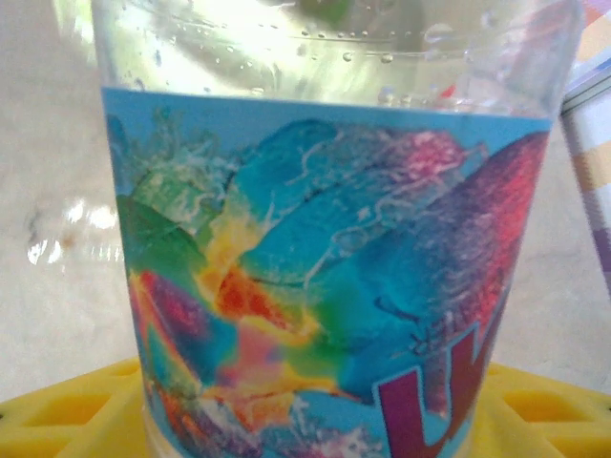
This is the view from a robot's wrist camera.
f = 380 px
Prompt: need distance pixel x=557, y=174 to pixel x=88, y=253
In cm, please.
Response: roughly 80.7 centimeters

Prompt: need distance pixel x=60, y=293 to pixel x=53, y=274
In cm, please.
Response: roughly 1.9 centimeters

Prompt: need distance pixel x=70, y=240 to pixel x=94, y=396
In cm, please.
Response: roughly 34.0 centimeters

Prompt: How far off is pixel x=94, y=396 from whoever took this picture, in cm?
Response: 7.0 centimeters.

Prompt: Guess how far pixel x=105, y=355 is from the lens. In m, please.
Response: Around 0.339 meters.

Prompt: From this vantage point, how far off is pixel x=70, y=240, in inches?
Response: It's roughly 14.0 inches from the lens.

